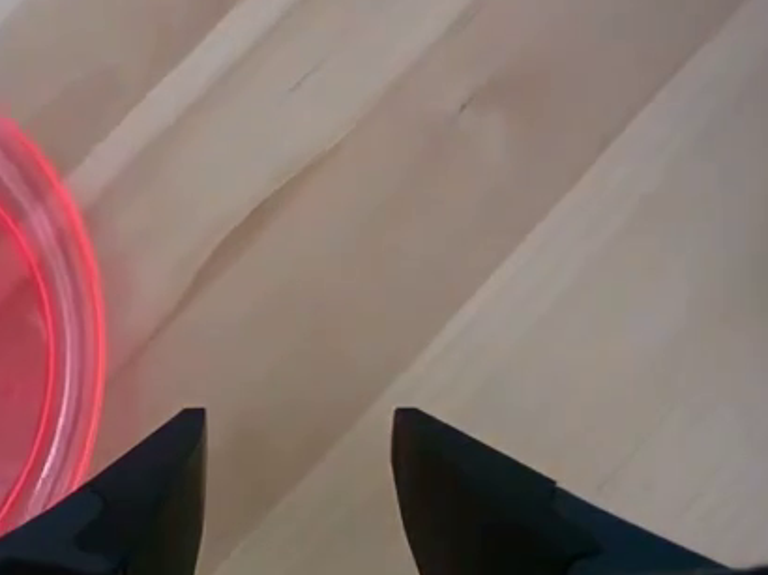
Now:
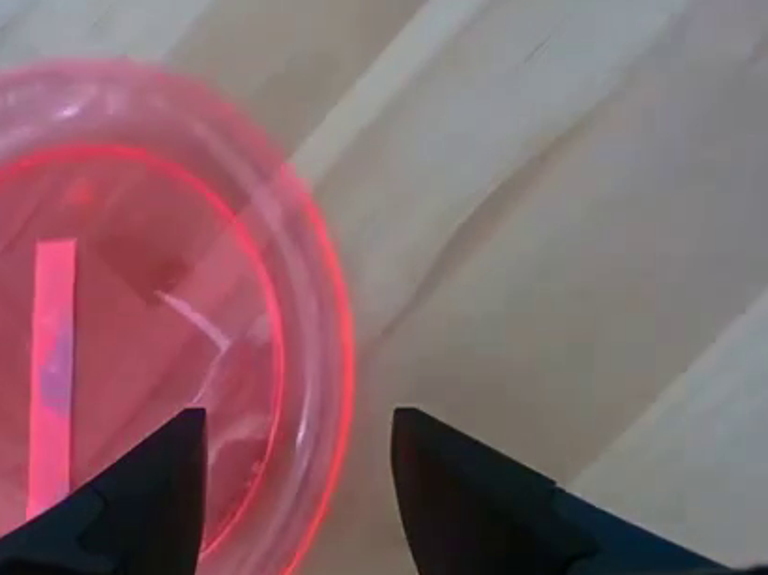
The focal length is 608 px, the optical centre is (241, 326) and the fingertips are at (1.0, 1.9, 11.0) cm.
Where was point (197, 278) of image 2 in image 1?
out of view
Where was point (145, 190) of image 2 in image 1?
out of view
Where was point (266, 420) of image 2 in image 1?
[33, 430]
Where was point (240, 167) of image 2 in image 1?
[20, 184]
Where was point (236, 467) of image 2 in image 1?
out of view
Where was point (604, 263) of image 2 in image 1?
[341, 278]
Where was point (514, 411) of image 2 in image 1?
[262, 411]
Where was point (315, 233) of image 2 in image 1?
[82, 251]
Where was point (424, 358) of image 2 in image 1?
[186, 363]
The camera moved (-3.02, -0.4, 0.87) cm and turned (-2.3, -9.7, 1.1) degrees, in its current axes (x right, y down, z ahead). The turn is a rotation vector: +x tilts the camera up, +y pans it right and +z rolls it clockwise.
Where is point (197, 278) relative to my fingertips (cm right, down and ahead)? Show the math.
Match in image 1: out of view, so can't triangulate
Depth by eye ≈ 15.7 cm
Right of the camera = (x - centre x) * depth / focal length = (197 - 241) * 15.7 / 608 = -1.1 cm
Down from the camera = (y - centre y) * depth / focal length = (278 - 326) * 15.7 / 608 = -1.2 cm
From the fingertips = (right, down, depth) - fingertips = (-1.1, -1.2, 15.7) - (1.0, 1.9, 11.0) = (-2.1, -3.1, 4.7) cm
Is that point where the fingertips would close? no
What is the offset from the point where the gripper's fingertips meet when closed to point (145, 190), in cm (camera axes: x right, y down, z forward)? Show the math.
Match in image 1: out of view, so can't triangulate
Depth by eye ≈ 16.4 cm
Right of the camera = (x - centre x) * depth / focal length = (145 - 241) * 16.4 / 608 = -2.6 cm
Down from the camera = (y - centre y) * depth / focal length = (190 - 326) * 16.4 / 608 = -3.7 cm
From the fingertips = (right, down, depth) - fingertips = (-2.6, -3.7, 16.4) - (1.0, 1.9, 11.0) = (-3.6, -5.6, 5.4) cm
Is that point where the fingertips would close? no
